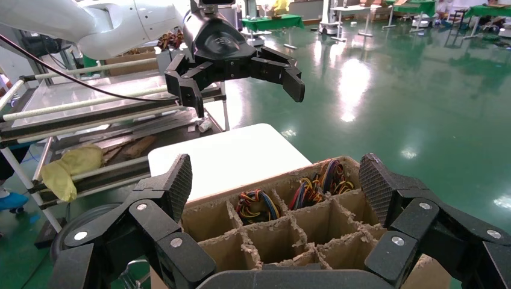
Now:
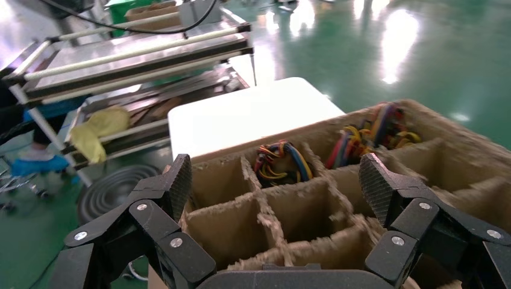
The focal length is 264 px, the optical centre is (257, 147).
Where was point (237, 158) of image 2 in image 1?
[223, 202]
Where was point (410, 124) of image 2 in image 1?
[349, 175]
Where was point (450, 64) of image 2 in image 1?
[394, 109]
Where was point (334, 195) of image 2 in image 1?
[295, 229]
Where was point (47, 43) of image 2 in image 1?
[21, 82]
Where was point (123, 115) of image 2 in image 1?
[96, 153]
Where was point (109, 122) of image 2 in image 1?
[82, 160]
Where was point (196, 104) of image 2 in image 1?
[174, 146]
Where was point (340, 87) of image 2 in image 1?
[303, 126]
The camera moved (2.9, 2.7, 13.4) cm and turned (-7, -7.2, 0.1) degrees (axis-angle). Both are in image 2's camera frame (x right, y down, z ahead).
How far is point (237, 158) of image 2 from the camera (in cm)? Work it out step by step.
Match in image 1: (223, 202)
Lens distortion: small
With the camera's turn undone = (223, 202) rotated by (7, 7.2, -0.1) degrees = (257, 169)
Parallax in x = 257 − 237 = 20 px
Pixels from centre = 257 − 257 = 0 px
Depth = (focal length × move right − pixels from centre × move ahead) ÷ parallax = (264 × 2.9 − 0 × 13.4) ÷ 20 = (765.6 − 0) ÷ 20 = 765.6 ÷ 20 = 38.3 cm
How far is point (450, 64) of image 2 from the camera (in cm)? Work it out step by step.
Match in image 1: (394, 109)
Lens distortion: small
With the camera's turn undone = (394, 109) rotated by (7, 7.2, -0.1) degrees = (444, 70)
Parallax in x = 444 − 450 = -6 px, too small to triangulate
Depth by eye ≈ 248.7 cm
